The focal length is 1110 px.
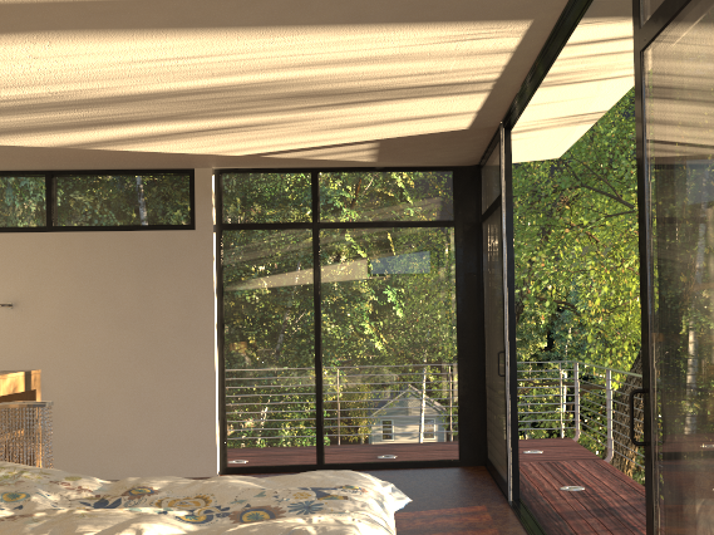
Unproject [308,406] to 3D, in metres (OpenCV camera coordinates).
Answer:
(-0.39, 1.13, 9.15)

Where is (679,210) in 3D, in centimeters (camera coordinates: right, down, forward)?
(83, -15, 278)

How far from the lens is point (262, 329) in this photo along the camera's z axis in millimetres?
9197

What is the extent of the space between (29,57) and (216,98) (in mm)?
1231

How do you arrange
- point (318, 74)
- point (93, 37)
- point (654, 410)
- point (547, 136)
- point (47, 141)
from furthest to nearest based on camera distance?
point (547, 136) → point (47, 141) → point (318, 74) → point (93, 37) → point (654, 410)

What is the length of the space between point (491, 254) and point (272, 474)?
2588 millimetres

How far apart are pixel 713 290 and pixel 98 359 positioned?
7244mm

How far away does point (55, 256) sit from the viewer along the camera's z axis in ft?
30.1

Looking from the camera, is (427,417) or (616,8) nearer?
(616,8)

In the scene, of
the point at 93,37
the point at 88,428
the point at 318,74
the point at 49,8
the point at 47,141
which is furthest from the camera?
the point at 88,428

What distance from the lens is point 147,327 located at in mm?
9119

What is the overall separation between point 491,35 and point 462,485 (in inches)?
164

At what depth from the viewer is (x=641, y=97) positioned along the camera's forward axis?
3.17 meters

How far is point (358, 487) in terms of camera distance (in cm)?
421

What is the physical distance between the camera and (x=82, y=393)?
9108 mm

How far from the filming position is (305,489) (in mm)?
4077

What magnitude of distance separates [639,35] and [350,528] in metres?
1.69

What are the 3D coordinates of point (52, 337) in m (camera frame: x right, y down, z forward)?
(-2.39, 0.56, 9.14)

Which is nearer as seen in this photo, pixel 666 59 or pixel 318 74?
pixel 666 59

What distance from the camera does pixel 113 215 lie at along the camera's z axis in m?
9.25

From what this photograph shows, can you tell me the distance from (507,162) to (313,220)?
2.31 m

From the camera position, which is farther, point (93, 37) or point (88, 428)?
point (88, 428)

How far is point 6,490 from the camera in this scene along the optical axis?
13.4 ft
